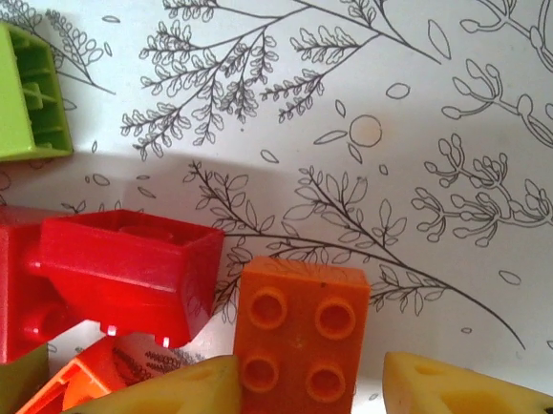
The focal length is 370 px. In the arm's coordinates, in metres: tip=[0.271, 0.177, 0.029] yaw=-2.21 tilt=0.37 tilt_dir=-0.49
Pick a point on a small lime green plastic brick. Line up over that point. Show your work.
Small lime green plastic brick: at (34, 133)
Spot straight below the gripper: (313, 370)
Error right in the picture: about -0.076 m
Error up in the picture: about 0.062 m
Picture right, in the arm's axes = (cos(yaw), sin(yaw)) = (cos(-2.21), sin(-2.21)) = (-0.597, -0.803)
Picture up, in the arm's axes = (-sin(yaw), cos(yaw)) = (0.803, -0.597)
Move = error right * picture right + error up * picture up = -0.076 * (-0.597, -0.803) + 0.062 * (0.803, -0.597) = (0.095, 0.024) m
New position = tip + move = (0.271, 0.177) + (0.095, 0.024) = (0.366, 0.201) m
Length of the move = sqrt(0.095^2 + 0.024^2) = 0.098 m
Lined up before the move (within 0.02 m)? 0.098 >= 0.02, so no
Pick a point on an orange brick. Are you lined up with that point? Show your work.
Orange brick: at (302, 312)
Spot straight below the gripper: (313, 370)
Error right in the picture: about -0.002 m
Error up in the picture: about 0.016 m
Picture right, in the arm's axes = (cos(yaw), sin(yaw)) = (cos(-2.21), sin(-2.21)) = (-0.597, -0.803)
Picture up, in the arm's axes = (-sin(yaw), cos(yaw)) = (0.803, -0.597)
Move = error right * picture right + error up * picture up = -0.002 * (-0.597, -0.803) + 0.016 * (0.803, -0.597) = (0.014, -0.008) m
New position = tip + move = (0.271, 0.177) + (0.014, -0.008) = (0.285, 0.169) m
Length of the move = sqrt(0.014^2 + (-0.008)^2) = 0.016 m
Lined up (within 0.02 m)? 0.016 < 0.02, so yes
